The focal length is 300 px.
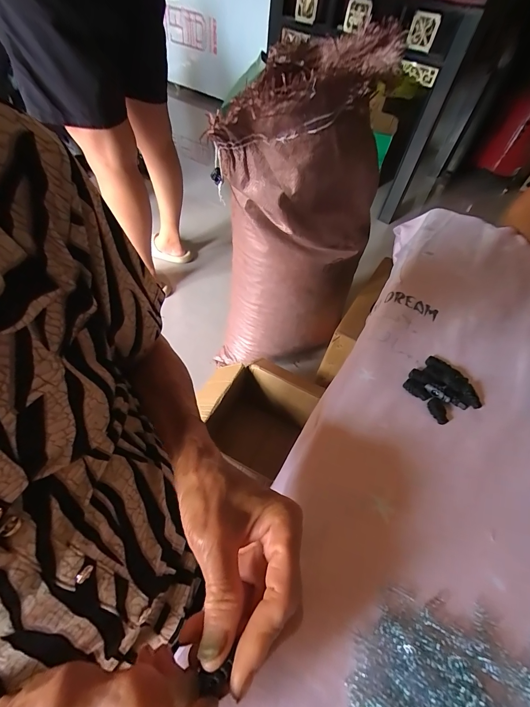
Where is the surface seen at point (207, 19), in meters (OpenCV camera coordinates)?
(-0.296, -1.719, 1.559)

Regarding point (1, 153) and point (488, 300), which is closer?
point (1, 153)

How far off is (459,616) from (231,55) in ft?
7.296

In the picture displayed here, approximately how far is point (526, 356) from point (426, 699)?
0.390 m

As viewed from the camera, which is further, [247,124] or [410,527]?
[247,124]

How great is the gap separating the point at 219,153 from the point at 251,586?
1.788 ft

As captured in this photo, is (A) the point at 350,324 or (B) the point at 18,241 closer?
(B) the point at 18,241

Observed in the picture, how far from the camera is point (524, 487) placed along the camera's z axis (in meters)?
0.299

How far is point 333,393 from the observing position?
1.123 feet

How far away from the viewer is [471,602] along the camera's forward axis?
235 mm

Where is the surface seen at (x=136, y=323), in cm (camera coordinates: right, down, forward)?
(-12.8, -3.0, 30.2)

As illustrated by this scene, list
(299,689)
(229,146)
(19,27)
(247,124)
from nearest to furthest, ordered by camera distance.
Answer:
1. (299,689)
2. (247,124)
3. (229,146)
4. (19,27)

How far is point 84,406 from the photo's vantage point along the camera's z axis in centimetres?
23.6

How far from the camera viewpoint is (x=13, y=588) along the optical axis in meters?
0.206

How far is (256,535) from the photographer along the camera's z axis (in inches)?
7.30

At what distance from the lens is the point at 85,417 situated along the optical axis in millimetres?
238

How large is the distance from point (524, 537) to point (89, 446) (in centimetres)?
38.5

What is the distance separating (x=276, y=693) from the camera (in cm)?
19.9

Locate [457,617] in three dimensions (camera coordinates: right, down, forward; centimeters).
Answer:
(14.5, 20.0, 22.9)

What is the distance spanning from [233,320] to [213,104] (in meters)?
1.936

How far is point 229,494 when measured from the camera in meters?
0.192

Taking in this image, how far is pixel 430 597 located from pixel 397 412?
0.527 feet

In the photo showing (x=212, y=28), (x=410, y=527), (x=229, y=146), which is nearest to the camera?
(x=410, y=527)
